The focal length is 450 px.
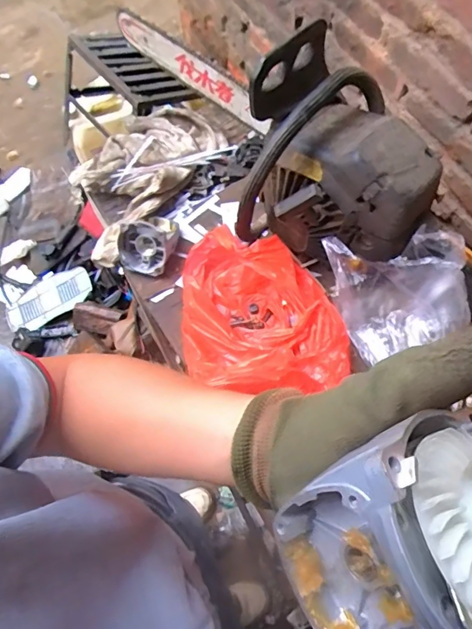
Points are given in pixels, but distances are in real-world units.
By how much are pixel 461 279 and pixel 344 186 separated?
0.209 m

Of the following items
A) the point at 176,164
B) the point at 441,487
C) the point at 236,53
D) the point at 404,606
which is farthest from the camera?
the point at 236,53

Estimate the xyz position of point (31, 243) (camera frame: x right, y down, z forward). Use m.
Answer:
(-0.832, -0.289, 1.817)

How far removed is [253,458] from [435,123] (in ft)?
2.695

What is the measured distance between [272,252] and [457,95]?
0.432 metres

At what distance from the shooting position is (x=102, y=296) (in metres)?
1.665

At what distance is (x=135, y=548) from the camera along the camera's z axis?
38.9cm

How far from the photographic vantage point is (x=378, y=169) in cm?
58.9

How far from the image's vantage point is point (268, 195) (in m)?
0.699

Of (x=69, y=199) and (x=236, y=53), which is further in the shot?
(x=69, y=199)

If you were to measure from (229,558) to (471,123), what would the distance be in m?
1.225

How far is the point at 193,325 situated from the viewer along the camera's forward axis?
2.241 ft

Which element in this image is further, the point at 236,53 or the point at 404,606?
the point at 236,53

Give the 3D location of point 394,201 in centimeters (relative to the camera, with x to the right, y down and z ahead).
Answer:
(20.7, -14.8, 59.7)

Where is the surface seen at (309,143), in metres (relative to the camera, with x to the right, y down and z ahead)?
(0.104, -0.242, 0.643)

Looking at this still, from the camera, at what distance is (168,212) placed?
830 millimetres

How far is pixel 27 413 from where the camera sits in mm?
313

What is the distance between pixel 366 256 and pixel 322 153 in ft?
0.528

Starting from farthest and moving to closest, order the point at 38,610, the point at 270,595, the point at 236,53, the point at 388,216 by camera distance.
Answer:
the point at 236,53
the point at 270,595
the point at 388,216
the point at 38,610

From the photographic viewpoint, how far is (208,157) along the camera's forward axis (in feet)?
2.779

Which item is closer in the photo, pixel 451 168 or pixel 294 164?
pixel 294 164

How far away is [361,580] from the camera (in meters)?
0.197

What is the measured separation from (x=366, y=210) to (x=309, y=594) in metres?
0.523
